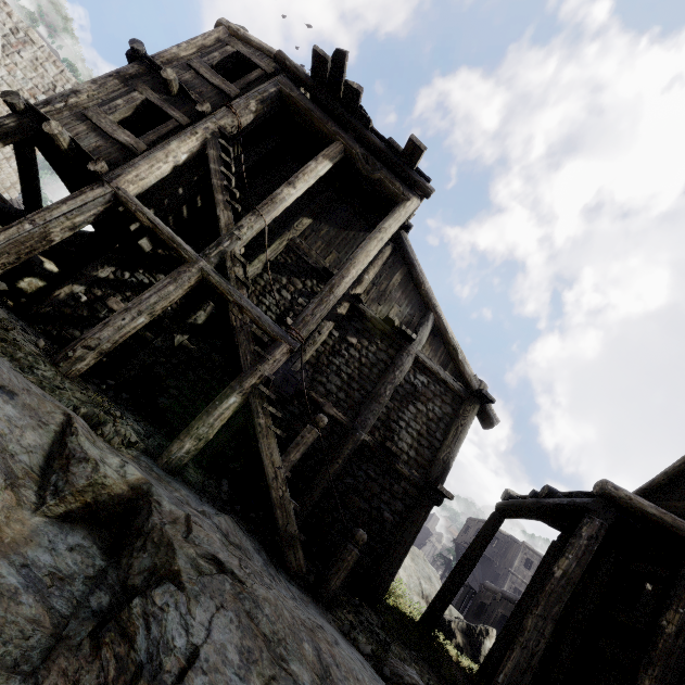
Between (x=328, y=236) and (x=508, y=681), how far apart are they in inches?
422

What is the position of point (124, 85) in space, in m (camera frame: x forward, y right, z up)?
(7.81, -4.89, 5.78)

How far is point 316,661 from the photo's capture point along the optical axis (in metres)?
3.75

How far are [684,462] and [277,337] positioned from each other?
1066 centimetres

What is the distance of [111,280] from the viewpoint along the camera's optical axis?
844cm

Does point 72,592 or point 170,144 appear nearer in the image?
point 72,592

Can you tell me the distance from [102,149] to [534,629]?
1272 cm

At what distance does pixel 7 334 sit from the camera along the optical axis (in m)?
5.23

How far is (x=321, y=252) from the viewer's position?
33.7ft

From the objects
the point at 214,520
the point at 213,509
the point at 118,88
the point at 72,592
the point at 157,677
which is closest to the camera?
the point at 157,677

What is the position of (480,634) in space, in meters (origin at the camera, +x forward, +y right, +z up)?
(13.47, 5.37, -11.34)

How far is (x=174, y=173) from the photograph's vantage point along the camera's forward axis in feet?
25.7

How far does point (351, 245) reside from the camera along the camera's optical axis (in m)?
10.6

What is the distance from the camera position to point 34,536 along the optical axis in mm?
3401

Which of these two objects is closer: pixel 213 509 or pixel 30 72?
pixel 213 509

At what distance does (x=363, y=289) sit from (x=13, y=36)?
1899cm

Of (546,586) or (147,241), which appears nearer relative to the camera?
(546,586)

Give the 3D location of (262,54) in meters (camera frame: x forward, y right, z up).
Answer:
(9.14, -2.10, 7.56)

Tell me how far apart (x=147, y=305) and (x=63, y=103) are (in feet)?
16.0

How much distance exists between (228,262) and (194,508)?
4.54 m

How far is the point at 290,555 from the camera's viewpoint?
5.82 metres

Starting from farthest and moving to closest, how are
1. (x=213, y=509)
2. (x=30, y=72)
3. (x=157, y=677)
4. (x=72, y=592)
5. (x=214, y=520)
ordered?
(x=30, y=72)
(x=213, y=509)
(x=214, y=520)
(x=72, y=592)
(x=157, y=677)

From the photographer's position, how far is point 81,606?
345 cm
